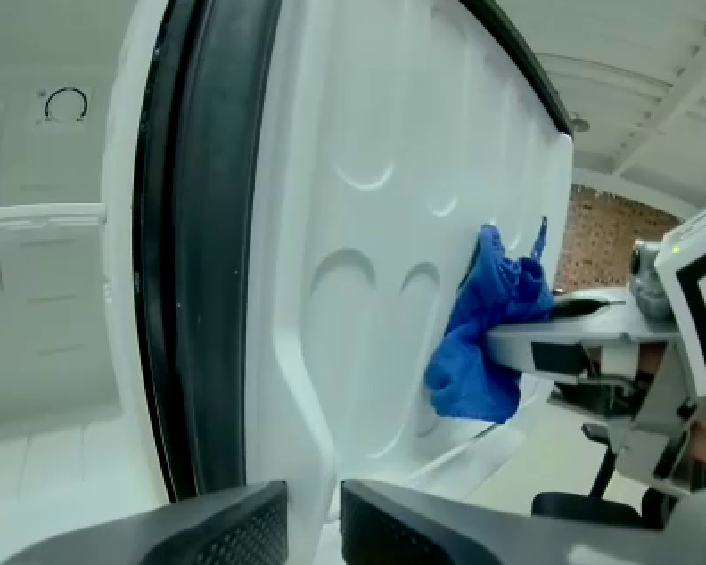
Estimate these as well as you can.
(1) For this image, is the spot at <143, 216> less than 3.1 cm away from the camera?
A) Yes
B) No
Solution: B) No
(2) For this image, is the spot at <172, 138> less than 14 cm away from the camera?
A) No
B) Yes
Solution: B) Yes
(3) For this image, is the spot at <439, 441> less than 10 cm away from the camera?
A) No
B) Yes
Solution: A) No
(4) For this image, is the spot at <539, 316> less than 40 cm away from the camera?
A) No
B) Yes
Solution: B) Yes
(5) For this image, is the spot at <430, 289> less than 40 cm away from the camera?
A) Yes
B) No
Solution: A) Yes
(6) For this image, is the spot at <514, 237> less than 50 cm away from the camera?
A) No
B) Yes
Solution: B) Yes
